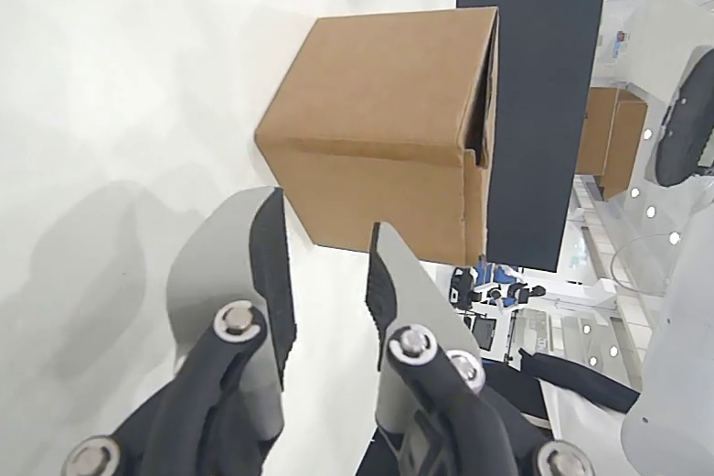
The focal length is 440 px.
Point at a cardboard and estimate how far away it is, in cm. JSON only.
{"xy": [378, 126], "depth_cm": 15.5}
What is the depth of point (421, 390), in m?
0.076
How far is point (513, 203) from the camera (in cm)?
109.1
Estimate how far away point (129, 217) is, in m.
0.123
